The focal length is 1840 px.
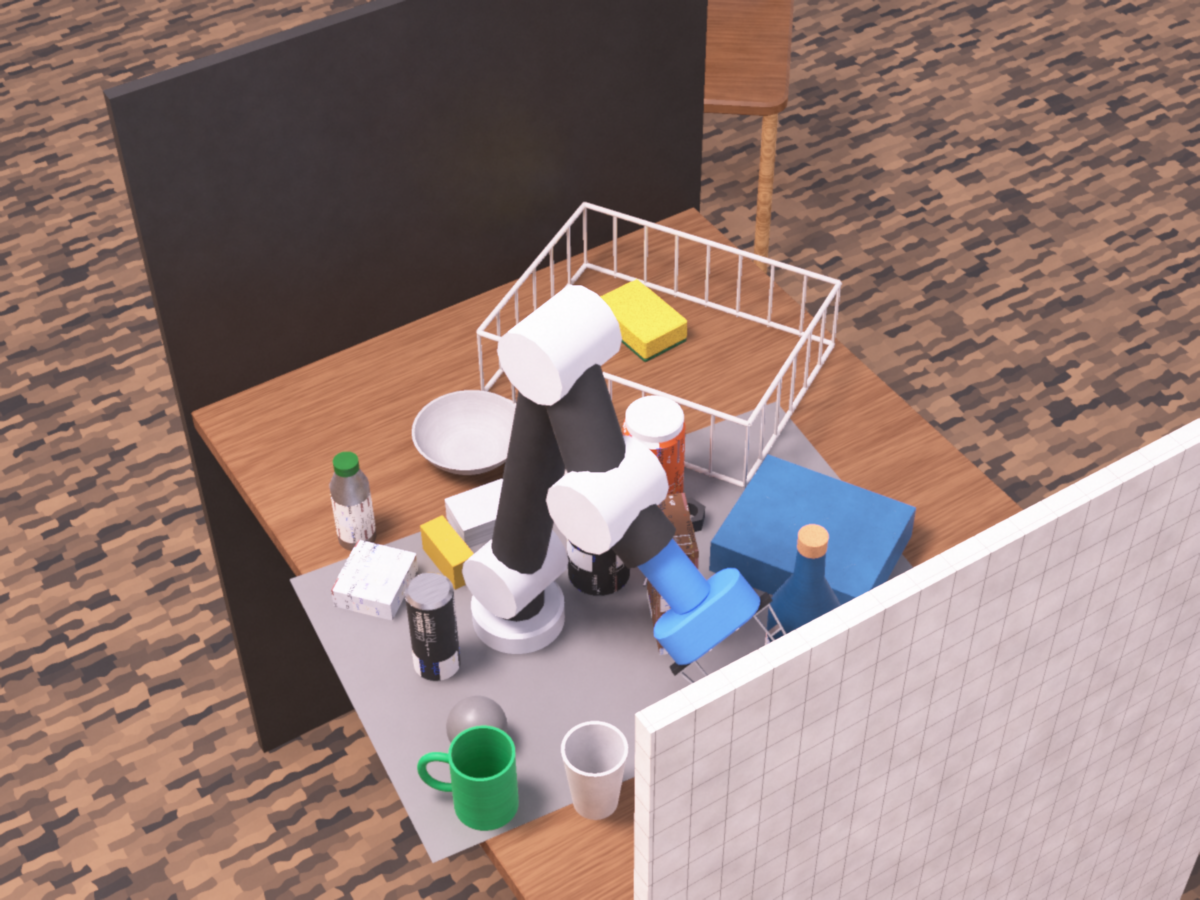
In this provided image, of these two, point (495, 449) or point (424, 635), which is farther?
point (495, 449)

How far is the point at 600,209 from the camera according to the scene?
249.7 cm

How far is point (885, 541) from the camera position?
7.048ft

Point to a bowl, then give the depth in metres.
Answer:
(465,431), 2.352 metres

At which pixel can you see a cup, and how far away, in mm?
(590,759), 1950 mm

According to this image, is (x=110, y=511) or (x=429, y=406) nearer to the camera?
(x=429, y=406)

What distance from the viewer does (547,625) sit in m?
2.088

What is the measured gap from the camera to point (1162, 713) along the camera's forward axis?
187.9 centimetres

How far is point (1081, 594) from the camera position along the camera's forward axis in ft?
5.228

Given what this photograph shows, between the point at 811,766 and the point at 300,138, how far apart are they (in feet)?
3.571

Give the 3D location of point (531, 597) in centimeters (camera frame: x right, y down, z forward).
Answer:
(-7.6, 16.5, 205.0)

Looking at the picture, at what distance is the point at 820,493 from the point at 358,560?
0.556m

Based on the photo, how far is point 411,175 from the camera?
7.696ft

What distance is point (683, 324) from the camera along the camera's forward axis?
244.7 cm

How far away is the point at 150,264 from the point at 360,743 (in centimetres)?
101.2

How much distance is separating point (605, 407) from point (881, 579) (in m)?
0.535

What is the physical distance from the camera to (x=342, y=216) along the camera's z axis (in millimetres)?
2324

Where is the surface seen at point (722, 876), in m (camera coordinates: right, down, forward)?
(0.103, 0.359, 1.545)

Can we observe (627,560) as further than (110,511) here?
No
